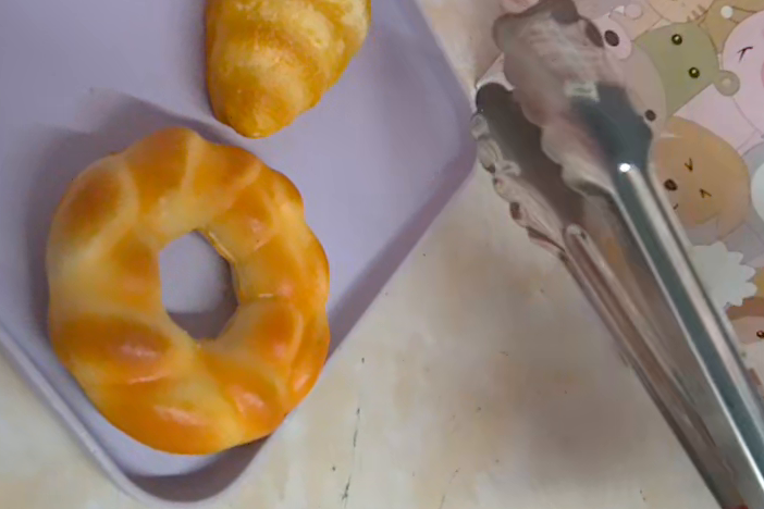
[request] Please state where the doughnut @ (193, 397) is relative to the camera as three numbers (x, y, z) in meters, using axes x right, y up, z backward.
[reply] -0.055, -0.044, -0.227
